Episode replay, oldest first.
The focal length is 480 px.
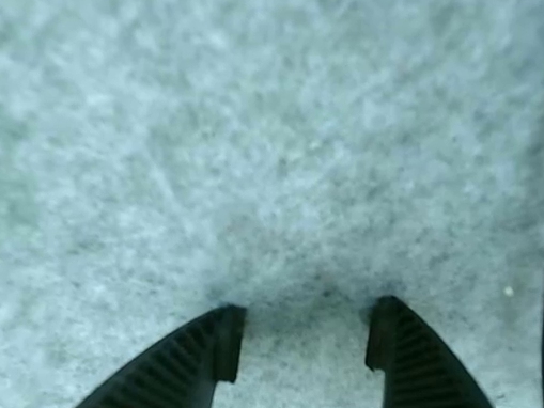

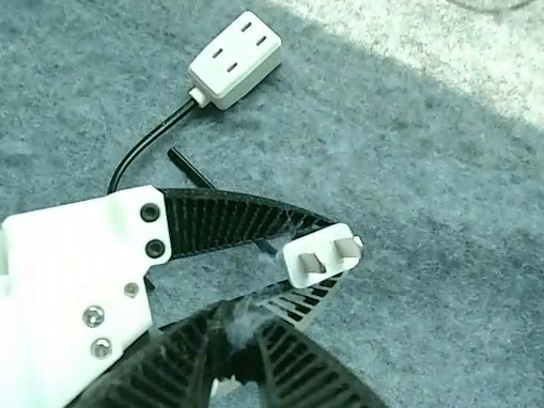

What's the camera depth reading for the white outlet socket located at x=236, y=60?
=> 26.9 cm
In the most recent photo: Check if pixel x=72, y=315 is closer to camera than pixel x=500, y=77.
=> yes
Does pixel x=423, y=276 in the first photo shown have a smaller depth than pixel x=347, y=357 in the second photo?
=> yes
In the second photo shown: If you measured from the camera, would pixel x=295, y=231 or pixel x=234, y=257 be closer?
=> pixel x=295, y=231
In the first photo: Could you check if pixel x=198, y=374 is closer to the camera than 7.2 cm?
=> no
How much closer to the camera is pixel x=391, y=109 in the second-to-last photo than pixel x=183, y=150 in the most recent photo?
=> 19.6 cm
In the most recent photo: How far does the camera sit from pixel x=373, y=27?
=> 29.6 cm
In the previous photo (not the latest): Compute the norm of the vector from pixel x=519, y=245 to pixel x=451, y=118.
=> 4.2 cm
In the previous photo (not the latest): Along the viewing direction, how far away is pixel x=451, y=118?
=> 8.7 cm
